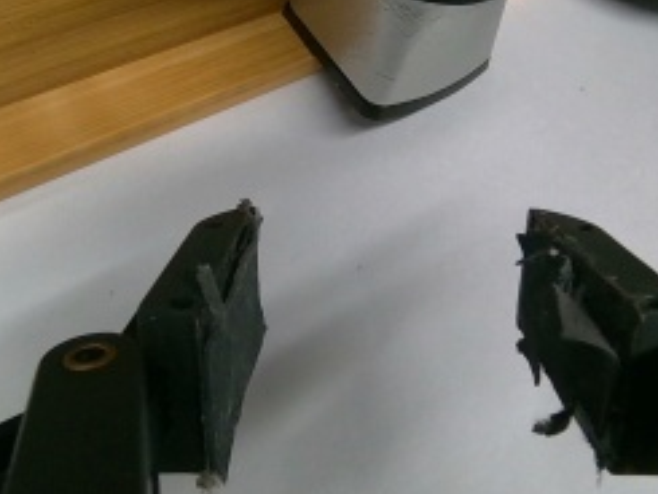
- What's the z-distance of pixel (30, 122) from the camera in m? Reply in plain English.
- The camera is 0.153 meters from pixel (30, 122).
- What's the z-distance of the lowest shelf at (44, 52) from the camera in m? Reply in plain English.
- The camera is 0.168 meters from the lowest shelf at (44, 52).
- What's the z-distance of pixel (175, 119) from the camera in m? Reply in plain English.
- The camera is 0.166 meters from pixel (175, 119).
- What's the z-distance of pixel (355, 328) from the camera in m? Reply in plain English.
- The camera is 0.157 meters from pixel (355, 328).
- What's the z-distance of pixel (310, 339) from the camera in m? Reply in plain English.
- The camera is 0.154 meters from pixel (310, 339).
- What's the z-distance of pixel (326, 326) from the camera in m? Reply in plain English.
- The camera is 0.156 meters from pixel (326, 326).
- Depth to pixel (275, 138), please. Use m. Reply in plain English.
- Approximately 0.175 meters.
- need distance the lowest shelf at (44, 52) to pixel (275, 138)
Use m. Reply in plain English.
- Close to 0.071 meters.
